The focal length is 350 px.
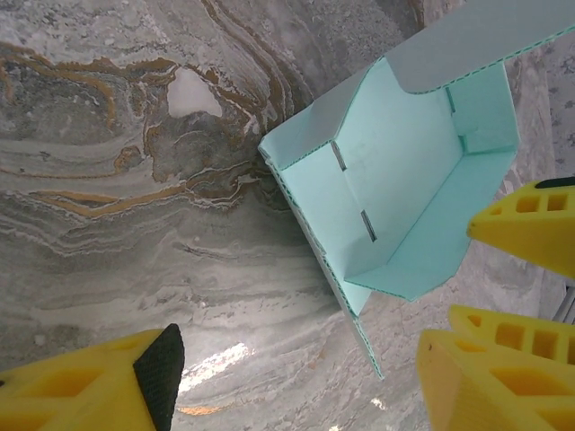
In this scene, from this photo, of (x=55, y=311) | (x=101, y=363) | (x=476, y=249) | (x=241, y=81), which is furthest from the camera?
(x=476, y=249)

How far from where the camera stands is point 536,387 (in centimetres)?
6.8

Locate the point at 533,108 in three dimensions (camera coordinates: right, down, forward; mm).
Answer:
(313, -140, 452)

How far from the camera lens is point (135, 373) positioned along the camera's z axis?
6.9cm

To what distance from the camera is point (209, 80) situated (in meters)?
0.133

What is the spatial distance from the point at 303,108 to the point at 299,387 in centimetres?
12.8

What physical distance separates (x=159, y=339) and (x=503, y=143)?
26.7 centimetres

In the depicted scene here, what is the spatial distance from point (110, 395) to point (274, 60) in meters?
0.139

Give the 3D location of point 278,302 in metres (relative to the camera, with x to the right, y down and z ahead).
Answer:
(-0.006, 0.037, 0.151)

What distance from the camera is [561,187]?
171 mm

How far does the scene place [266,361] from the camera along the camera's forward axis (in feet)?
0.479

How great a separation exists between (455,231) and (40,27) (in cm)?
20.9

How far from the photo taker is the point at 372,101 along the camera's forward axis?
0.197 meters

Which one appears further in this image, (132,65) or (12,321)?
(132,65)

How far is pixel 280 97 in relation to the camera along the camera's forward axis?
6.17 inches

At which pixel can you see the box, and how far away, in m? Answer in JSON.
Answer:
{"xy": [395, 171], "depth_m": 0.212}

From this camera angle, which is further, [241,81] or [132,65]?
[241,81]

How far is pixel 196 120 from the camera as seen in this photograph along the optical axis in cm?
12.9
